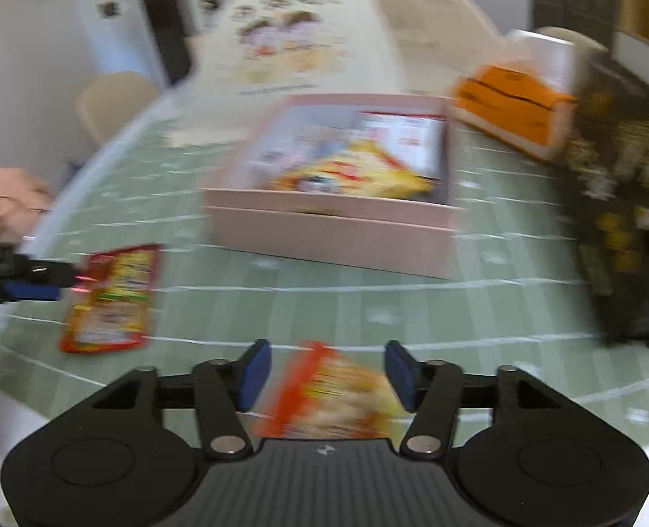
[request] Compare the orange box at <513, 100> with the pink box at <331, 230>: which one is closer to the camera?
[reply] The pink box.
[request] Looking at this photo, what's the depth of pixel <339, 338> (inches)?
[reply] 8.6 in.
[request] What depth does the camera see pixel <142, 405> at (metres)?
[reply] 0.064 m.
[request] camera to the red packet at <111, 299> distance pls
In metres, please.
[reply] 0.258 m.
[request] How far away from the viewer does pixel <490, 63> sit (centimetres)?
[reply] 31.9 cm.
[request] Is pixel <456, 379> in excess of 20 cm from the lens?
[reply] No.
